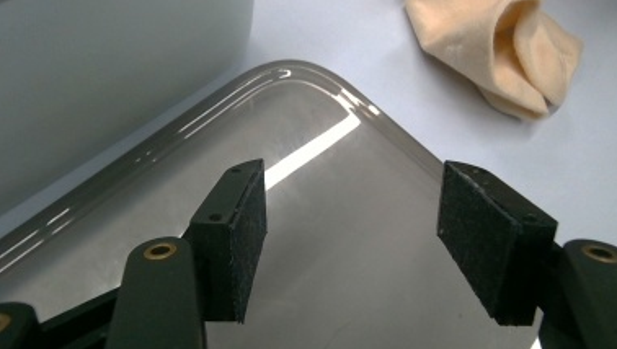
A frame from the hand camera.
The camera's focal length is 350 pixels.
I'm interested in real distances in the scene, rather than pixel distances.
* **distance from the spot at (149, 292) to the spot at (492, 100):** 0.18 meters.
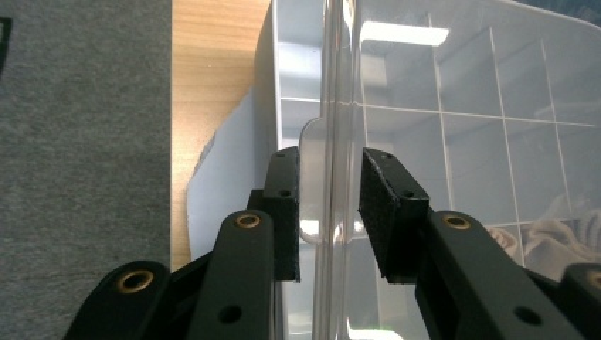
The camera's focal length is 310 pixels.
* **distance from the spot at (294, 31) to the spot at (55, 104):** 0.81 meters.
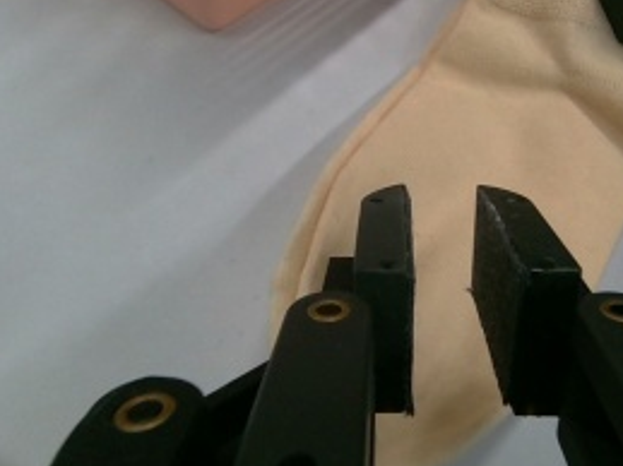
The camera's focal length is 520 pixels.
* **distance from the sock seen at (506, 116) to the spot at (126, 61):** 0.12 meters.
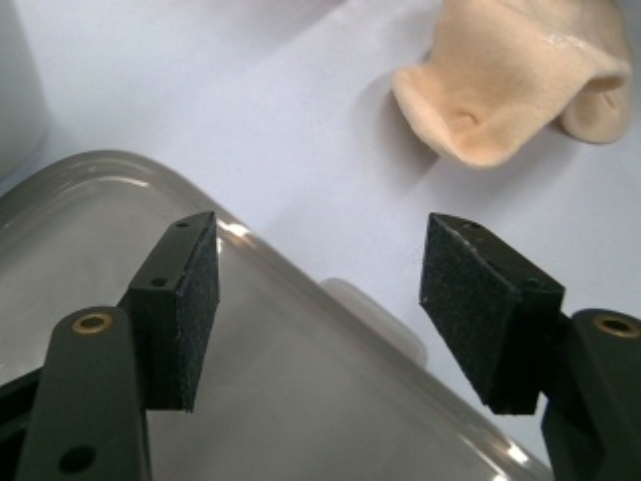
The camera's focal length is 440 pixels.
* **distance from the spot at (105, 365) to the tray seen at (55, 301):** 0.08 meters.
